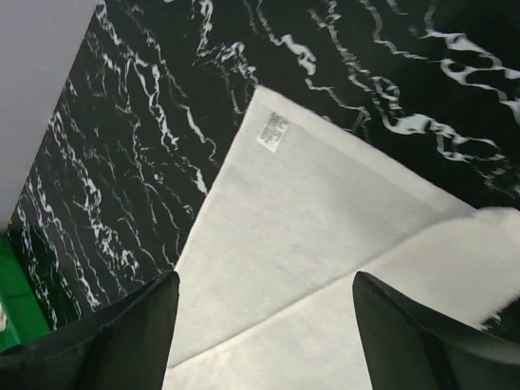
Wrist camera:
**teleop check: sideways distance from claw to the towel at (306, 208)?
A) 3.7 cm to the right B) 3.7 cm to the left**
A) 3.7 cm to the right

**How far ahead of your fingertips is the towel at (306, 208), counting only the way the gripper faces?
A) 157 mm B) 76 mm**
A) 157 mm

